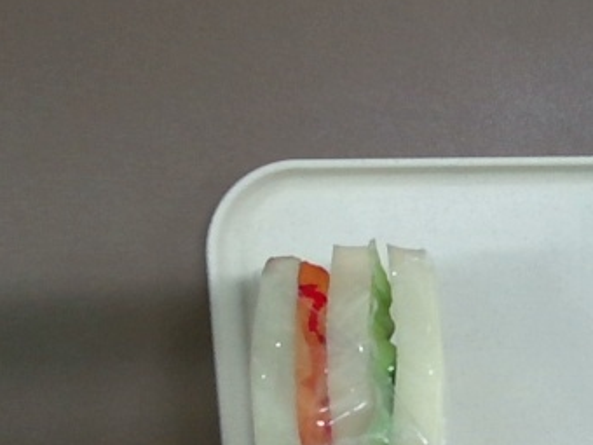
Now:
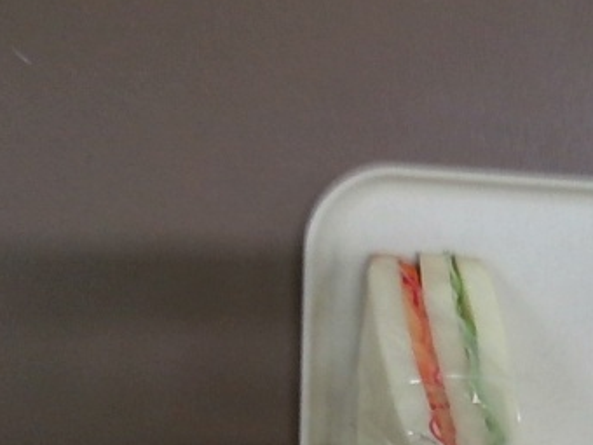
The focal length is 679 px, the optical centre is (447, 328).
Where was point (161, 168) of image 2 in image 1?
[43, 183]
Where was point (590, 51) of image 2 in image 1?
[493, 24]
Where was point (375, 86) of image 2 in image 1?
[269, 77]
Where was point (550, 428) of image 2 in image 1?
[493, 423]
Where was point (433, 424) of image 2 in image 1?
moved
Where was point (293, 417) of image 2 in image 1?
[217, 439]
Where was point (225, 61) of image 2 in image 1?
[103, 62]
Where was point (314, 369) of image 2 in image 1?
[234, 384]
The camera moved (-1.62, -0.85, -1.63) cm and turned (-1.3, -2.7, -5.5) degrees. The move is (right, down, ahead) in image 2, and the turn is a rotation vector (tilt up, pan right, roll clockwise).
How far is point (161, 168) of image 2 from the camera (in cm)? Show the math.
Match in image 1: (43, 183)
Lens distortion: small
Corrected for the turn = (43, 183) rotated by (1.3, 2.7, 5.5) degrees = (99, 135)
Disparity in x = 99 - 161 = -62 px
Pixels from centre = 99 - 447 = -348 px
Depth = (focal length * move right - pixels from centre * move ahead) / disparity = (679 * (-1.62) - (-348) * (-1.63)) / (-62) = (-1099.98 - 567.24) / (-62) = -1667.22 / (-62) = 26.9 cm
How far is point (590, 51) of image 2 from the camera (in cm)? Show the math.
Match in image 1: (493, 24)
Lens distortion: small
Corrected for the turn = (493, 24) rotated by (1.3, 2.7, 5.5) degrees = (556, 11)
Disparity in y = 11 - 51 = -40 px
Pixels from centre = 11 - 328 = -317 px
Depth = (focal length * move down - pixels from centre * move ahead) / disparity = (679 * (-0.85) - (-317) * (-1.63)) / (-40) = (-577.15 - 516.71) / (-40) = -1093.86 / (-40) = 27.3 cm
